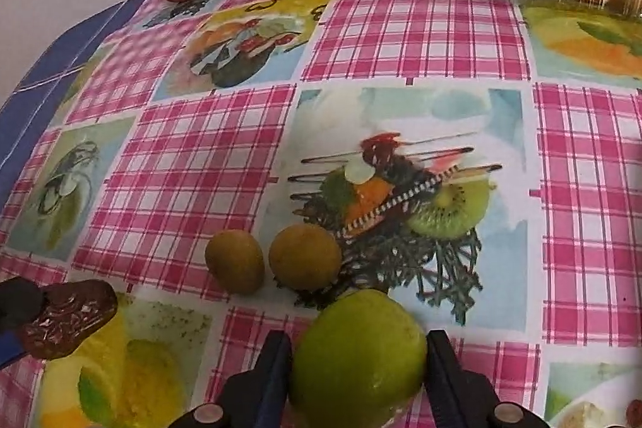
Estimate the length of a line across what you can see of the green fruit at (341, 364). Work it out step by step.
True size ~ 3.5 cm
Endpoints: (303, 331), (399, 415)
Apparent size = sqrt((399 - 303)**2 + (415 - 331)**2) = 128 px
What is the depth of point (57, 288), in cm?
12.7
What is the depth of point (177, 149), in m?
0.21
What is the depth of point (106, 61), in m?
0.30
